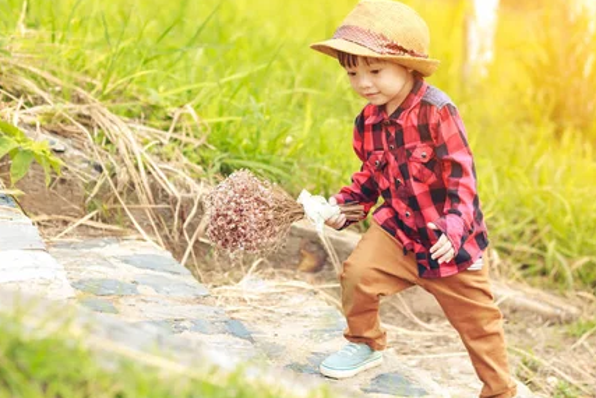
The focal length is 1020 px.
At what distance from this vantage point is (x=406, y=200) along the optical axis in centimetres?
251

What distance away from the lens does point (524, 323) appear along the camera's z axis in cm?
362

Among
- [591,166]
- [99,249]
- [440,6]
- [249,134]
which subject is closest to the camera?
[99,249]

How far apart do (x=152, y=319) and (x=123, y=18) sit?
6.32ft

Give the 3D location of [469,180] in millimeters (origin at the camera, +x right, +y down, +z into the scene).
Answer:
(406, -43, 2410)

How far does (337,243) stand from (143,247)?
2.46 ft

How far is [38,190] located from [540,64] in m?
2.70

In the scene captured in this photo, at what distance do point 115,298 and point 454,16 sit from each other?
340 cm

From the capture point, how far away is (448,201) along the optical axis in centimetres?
243

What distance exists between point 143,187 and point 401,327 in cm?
101

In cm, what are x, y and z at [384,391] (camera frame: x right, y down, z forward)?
(22, 49, 258)

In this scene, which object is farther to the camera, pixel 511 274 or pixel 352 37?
pixel 511 274

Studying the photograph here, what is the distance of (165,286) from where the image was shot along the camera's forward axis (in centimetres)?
282

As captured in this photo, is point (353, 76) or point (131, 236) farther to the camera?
point (131, 236)

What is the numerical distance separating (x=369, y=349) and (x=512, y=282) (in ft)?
3.91

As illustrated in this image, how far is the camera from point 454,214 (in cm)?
238

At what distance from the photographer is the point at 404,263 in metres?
2.54

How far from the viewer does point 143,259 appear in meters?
3.03

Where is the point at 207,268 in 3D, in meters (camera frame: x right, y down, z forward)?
(-0.30, 0.23, 3.41)

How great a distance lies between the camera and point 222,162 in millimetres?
3511

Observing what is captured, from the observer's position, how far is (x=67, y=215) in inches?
127

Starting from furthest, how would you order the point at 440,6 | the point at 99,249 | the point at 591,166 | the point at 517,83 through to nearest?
the point at 440,6
the point at 517,83
the point at 591,166
the point at 99,249

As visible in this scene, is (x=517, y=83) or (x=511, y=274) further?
(x=517, y=83)
